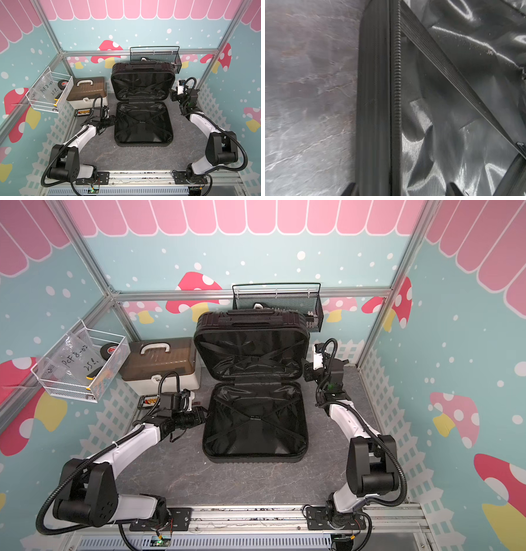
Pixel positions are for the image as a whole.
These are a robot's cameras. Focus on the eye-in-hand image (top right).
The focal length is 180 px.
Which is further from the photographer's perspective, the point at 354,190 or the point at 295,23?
the point at 295,23

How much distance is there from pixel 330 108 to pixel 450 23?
0.184 m

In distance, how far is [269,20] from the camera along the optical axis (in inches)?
6.36

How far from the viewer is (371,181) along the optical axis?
13.3 centimetres

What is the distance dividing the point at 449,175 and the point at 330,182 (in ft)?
0.538

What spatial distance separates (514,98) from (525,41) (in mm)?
96

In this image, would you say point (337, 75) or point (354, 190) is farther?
point (337, 75)

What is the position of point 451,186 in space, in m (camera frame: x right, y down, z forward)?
(0.026, 0.038, 0.085)

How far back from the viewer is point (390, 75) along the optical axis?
4.32 inches

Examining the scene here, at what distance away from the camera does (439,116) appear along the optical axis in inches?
10.06

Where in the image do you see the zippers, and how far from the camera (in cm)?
(398, 60), 10.7 cm

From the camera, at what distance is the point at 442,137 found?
0.256 meters

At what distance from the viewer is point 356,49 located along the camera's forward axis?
20.3 cm

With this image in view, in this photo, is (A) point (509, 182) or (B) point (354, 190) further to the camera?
(A) point (509, 182)

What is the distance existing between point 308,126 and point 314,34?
0.085m

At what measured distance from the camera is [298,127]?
16.8 centimetres

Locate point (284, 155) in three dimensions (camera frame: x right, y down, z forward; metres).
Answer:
(-0.096, 0.047, 0.161)

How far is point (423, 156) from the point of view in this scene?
0.238 m
